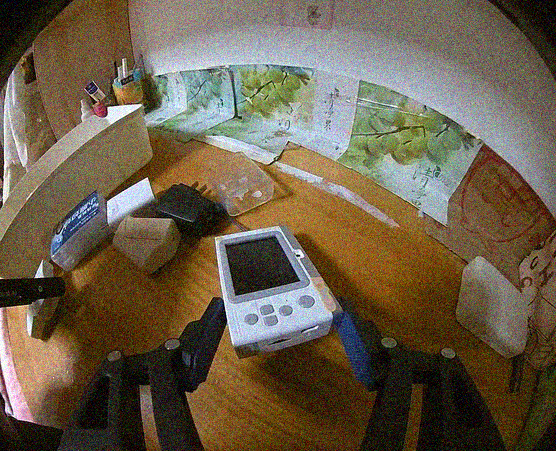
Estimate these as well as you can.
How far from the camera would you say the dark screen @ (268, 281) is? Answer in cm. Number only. 11.2
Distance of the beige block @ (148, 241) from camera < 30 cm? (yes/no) Yes
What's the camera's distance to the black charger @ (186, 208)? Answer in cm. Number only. 16.7
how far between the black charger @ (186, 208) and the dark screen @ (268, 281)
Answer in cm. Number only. 10.4
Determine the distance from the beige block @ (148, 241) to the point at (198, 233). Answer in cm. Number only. 4.4
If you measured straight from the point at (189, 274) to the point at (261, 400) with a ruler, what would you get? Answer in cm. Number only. 10.7
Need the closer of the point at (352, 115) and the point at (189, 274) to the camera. point at (189, 274)
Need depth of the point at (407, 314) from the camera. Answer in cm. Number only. 14.1
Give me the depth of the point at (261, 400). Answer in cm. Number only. 10.8
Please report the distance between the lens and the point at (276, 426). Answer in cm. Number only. 9.8
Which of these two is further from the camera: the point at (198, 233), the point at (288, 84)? point at (288, 84)
